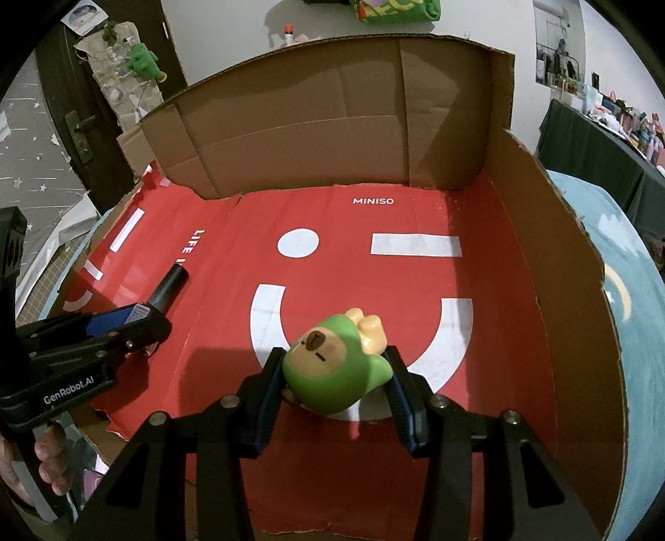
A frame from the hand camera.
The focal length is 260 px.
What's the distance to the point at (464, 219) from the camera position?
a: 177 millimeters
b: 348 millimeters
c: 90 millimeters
a: 177 millimeters
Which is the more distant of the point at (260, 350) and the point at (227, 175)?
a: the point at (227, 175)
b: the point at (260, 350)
a: the point at (227, 175)
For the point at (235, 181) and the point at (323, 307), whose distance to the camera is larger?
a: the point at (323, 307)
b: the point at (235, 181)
b: the point at (235, 181)
